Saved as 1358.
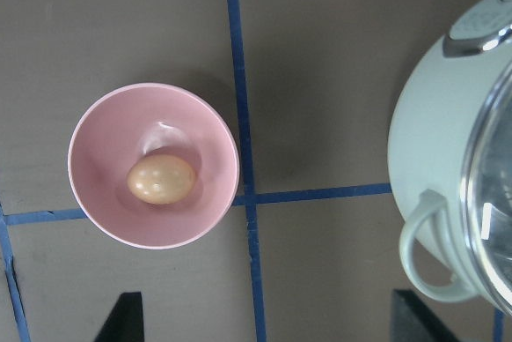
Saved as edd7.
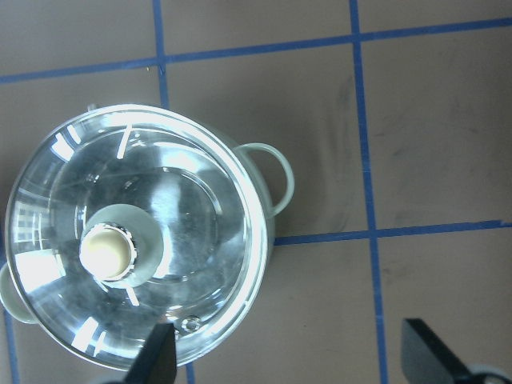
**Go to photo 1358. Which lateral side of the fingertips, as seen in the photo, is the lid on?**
right

